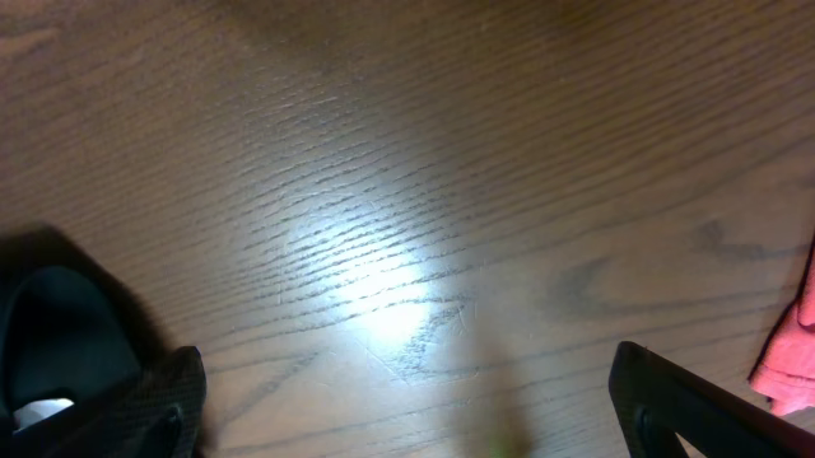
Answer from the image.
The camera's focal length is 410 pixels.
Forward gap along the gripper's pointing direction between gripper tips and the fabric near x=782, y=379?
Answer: I'd say 11.3 cm.
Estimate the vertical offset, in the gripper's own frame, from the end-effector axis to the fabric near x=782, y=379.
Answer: Move 11.2 cm down.
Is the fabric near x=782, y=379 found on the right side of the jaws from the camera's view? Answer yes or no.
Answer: Yes.
